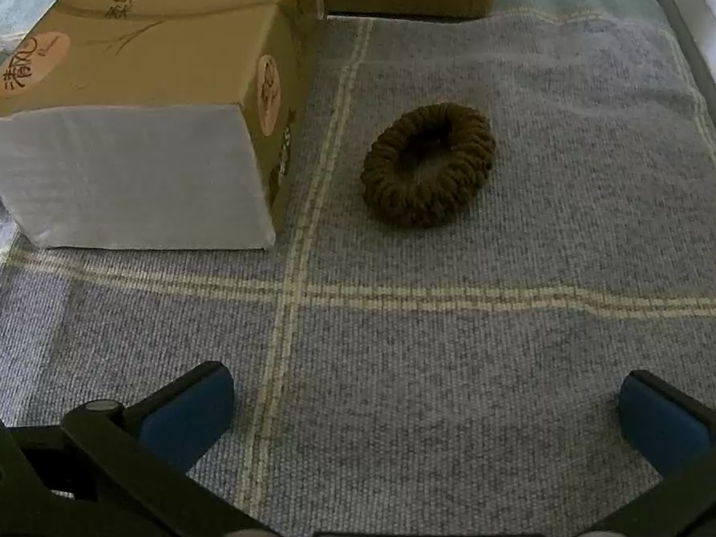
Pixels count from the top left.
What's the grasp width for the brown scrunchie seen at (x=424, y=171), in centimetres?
4.7cm
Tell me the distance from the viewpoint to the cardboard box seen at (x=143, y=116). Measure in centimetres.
14.0cm
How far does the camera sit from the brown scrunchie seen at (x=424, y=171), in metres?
0.191m
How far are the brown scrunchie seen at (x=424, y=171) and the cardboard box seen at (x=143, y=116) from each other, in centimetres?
8.9cm
